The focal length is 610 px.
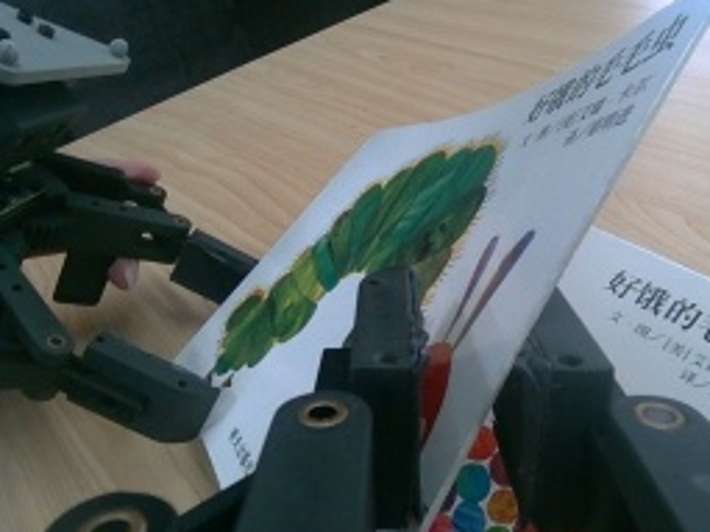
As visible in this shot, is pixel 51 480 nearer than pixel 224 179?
Yes

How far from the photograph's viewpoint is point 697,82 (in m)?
0.349

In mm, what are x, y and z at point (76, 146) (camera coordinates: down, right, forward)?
(-87, -202, 461)

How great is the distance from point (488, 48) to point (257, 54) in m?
0.871

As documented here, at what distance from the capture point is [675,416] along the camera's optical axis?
0.068 m

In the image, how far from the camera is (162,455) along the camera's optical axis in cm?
22.3

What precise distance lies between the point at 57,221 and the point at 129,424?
0.276 feet

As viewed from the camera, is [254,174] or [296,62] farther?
[296,62]

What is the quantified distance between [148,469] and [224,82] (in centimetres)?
36.7

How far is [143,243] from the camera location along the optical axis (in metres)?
0.246

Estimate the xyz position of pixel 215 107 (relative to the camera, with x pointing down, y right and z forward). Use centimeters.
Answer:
(-12.0, -10.4, 47.0)

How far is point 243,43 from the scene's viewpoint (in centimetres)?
120.3

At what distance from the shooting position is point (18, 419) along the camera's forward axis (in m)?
0.254

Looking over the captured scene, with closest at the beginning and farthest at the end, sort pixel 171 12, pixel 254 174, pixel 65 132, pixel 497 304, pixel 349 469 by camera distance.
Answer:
1. pixel 349 469
2. pixel 497 304
3. pixel 65 132
4. pixel 254 174
5. pixel 171 12

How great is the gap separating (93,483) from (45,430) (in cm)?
4.1

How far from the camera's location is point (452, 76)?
426mm

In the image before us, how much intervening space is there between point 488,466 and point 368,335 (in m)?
0.090

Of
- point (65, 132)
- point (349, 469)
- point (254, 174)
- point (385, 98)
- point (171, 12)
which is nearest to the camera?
point (349, 469)

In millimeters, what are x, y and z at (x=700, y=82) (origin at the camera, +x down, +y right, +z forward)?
(-110, 207, 348)

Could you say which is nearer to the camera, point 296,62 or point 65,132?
point 65,132

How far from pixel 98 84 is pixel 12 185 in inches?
37.89

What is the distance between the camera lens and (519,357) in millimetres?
79

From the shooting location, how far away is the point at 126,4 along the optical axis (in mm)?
1054
